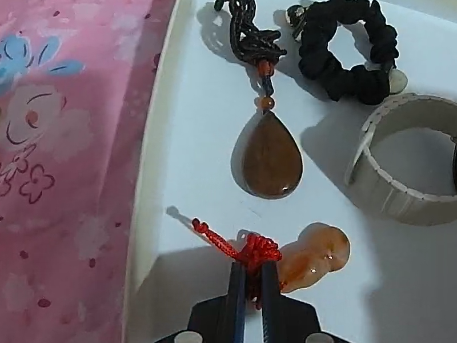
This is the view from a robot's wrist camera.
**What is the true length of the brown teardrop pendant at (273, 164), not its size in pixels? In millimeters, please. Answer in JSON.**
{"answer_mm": 37}

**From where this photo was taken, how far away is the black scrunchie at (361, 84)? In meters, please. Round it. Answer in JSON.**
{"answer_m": 0.16}

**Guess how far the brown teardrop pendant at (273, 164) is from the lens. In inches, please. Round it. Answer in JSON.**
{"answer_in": 6}

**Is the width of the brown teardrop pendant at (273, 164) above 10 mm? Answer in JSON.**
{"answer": true}

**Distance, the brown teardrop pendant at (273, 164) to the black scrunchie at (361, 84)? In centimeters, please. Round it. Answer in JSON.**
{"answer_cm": 6}

